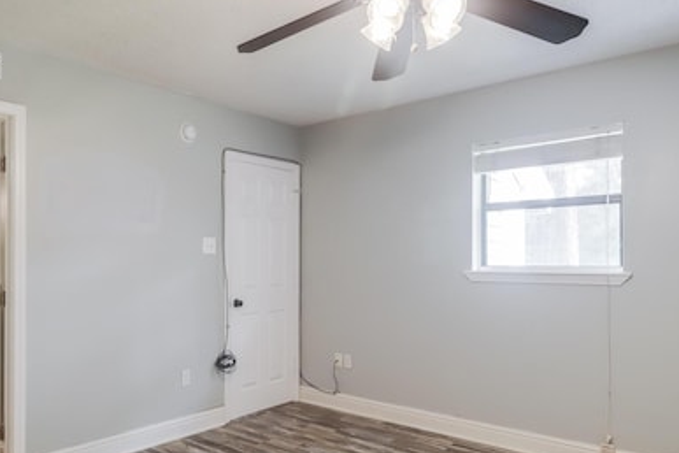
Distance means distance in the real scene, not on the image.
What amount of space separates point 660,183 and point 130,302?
3320 mm

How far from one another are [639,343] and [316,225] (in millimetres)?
2528

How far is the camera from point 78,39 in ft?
9.19

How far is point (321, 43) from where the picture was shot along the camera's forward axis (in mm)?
3000

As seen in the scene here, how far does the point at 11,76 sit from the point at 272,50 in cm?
149

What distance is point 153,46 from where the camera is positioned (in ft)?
9.66

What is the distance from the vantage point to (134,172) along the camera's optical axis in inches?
134

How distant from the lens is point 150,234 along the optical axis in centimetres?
348

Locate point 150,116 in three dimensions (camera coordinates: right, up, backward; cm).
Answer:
(-133, 76, -354)

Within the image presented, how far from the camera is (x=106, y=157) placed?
324cm

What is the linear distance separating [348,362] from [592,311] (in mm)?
1878

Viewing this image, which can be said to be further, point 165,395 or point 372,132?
point 372,132

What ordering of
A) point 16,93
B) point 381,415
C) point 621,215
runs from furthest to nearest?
point 381,415
point 621,215
point 16,93

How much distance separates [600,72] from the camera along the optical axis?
3524 millimetres

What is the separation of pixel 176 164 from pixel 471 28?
82.2 inches

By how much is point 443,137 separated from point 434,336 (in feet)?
4.85

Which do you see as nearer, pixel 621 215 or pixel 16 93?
pixel 16 93

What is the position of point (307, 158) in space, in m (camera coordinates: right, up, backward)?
(-0.31, 0.60, -4.81)

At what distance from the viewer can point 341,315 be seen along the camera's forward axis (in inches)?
176

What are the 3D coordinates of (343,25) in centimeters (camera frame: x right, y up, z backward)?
(0, 102, -280)

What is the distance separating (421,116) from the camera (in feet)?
13.7

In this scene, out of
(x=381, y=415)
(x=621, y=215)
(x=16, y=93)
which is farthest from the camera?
(x=381, y=415)

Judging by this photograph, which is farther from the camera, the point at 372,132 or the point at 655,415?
the point at 372,132
